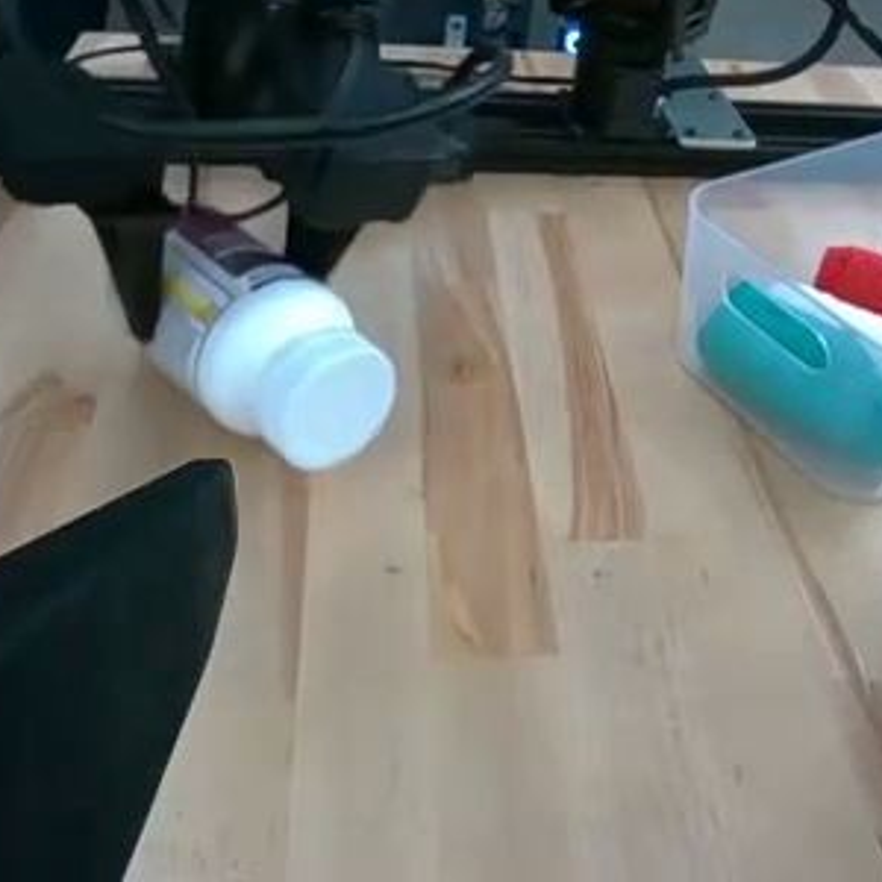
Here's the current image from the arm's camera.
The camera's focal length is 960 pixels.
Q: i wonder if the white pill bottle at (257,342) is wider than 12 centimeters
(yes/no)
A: No
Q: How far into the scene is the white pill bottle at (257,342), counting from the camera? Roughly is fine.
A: 33 centimeters
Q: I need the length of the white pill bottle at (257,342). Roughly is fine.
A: 10 centimeters
